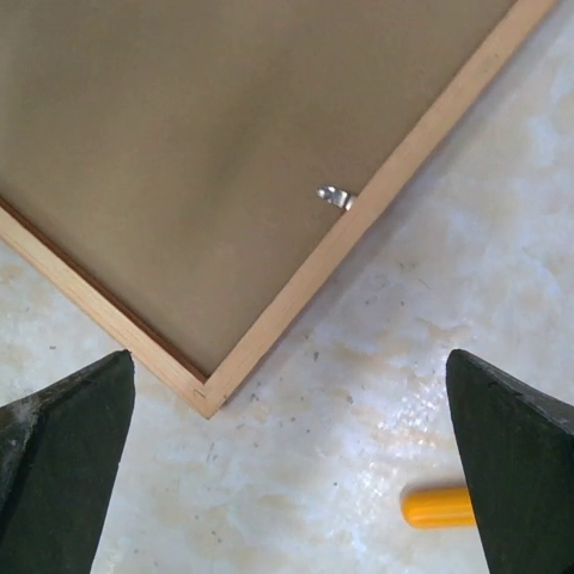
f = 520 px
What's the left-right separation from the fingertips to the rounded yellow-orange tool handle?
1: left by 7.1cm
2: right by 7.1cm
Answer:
2
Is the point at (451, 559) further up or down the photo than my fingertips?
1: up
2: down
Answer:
2
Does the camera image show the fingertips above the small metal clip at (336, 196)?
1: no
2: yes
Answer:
1
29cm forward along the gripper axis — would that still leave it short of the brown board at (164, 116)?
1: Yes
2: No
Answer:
2
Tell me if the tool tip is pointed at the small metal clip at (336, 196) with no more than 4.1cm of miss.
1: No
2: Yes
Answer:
1
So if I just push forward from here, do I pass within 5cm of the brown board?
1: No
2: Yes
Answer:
1
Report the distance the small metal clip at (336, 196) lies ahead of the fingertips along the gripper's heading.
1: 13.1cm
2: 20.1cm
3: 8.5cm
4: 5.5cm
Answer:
1
